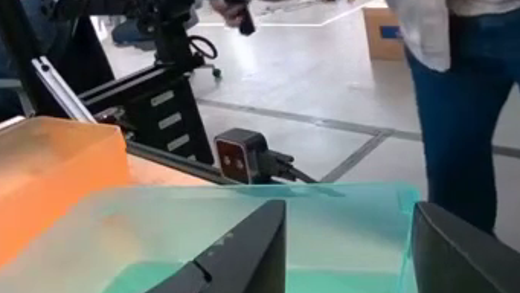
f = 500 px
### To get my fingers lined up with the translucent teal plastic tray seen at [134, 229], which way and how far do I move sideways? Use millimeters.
That's 155 millimeters to the left.

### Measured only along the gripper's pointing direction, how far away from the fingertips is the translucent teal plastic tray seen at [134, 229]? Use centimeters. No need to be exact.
Roughly 25 centimeters.

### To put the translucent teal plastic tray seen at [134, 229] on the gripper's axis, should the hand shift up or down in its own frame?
It's down.

